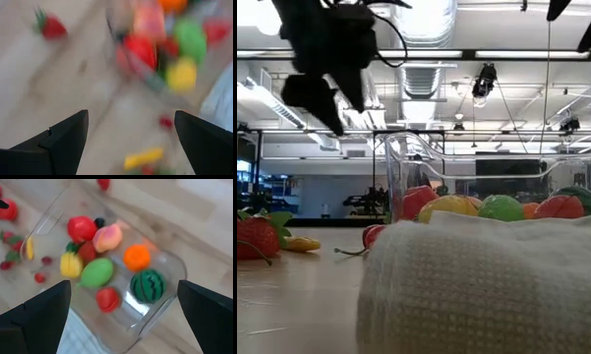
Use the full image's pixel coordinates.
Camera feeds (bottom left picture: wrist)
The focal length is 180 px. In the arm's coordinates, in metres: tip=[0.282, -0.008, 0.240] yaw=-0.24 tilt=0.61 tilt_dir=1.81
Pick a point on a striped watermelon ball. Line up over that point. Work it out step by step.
Striped watermelon ball: at (149, 285)
Spot straight below the gripper: (155, 288)
Offset right in the picture ≈ -0.010 m
Offset up in the picture ≈ 0.004 m
Picture right, in the arm's axes = (cos(yaw), sin(yaw)) = (cos(-0.24), sin(-0.24)) = (0.971, -0.238)
Picture up, in the arm's axes = (-sin(yaw), cos(yaw)) = (0.238, 0.971)
Move = offset right · picture right + offset up · picture up = -0.010 · (0.971, -0.238) + 0.004 · (0.238, 0.971) = (-0.009, 0.006) m
Target = tip + move = (0.282, -0.008) + (-0.009, 0.006) = (0.273, -0.002) m
Distance to move = √((-0.009)² + 0.006²) = 0.011 m
Already lined up (within 0.02 m)? 0.011 < 0.02, so yes
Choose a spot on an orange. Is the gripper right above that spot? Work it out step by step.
Orange: at (136, 257)
Spot straight below the gripper: (155, 288)
Offset right in the picture ≈ -0.033 m
Offset up in the picture ≈ 0.056 m
Picture right, in the arm's axes = (cos(yaw), sin(yaw)) = (cos(-0.24), sin(-0.24)) = (0.971, -0.238)
Picture up, in the arm's axes = (-sin(yaw), cos(yaw)) = (0.238, 0.971)
Move = offset right · picture right + offset up · picture up = -0.033 · (0.971, -0.238) + 0.056 · (0.238, 0.971) = (-0.019, 0.062) m
Target = tip + move = (0.282, -0.008) + (-0.019, 0.062) = (0.263, 0.054) m
Distance to move = √((-0.019)² + 0.062²) = 0.065 m
Lined up (within 0.02 m)? 0.065 ≥ 0.02, so no
